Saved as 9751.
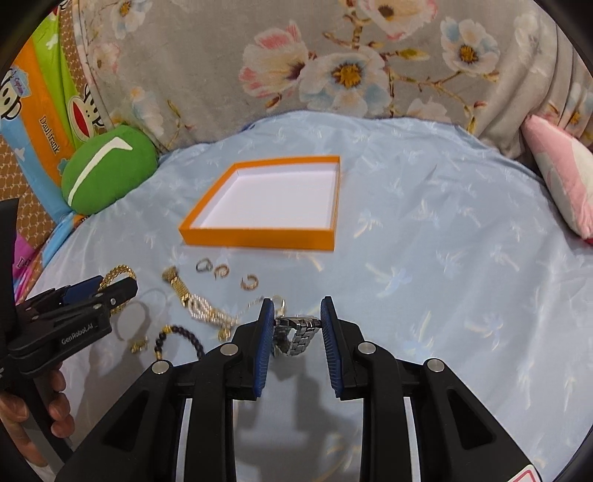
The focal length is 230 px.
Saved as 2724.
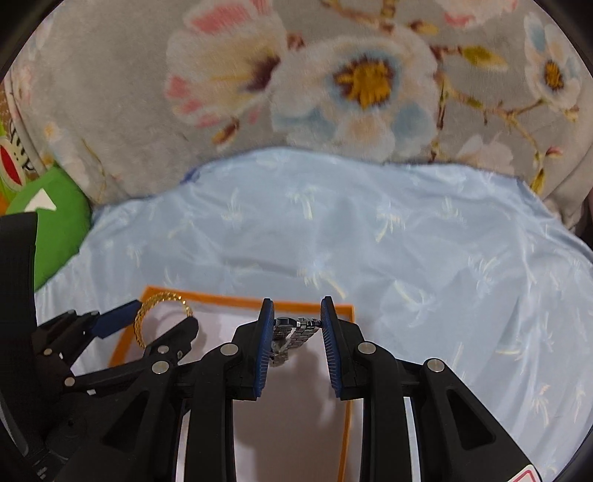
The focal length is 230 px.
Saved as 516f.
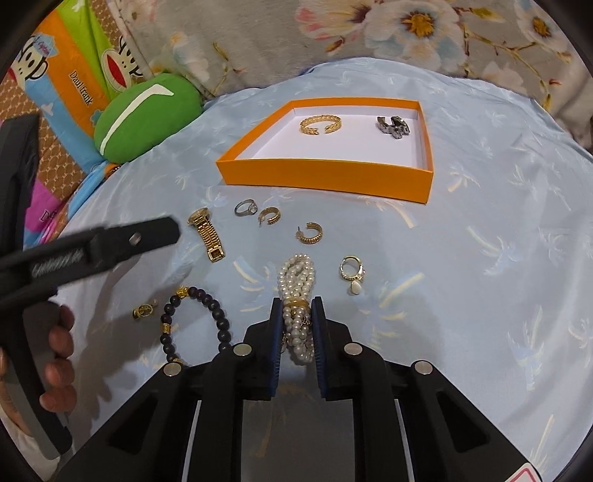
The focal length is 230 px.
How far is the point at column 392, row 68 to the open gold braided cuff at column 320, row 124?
23.8 centimetres.

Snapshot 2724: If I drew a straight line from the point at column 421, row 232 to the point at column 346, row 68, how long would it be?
19.8 centimetres.

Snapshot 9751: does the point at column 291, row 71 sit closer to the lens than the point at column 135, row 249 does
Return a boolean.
False

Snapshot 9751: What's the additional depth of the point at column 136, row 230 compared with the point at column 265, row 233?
10.4 centimetres.

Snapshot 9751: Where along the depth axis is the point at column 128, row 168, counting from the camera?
51.0 centimetres.

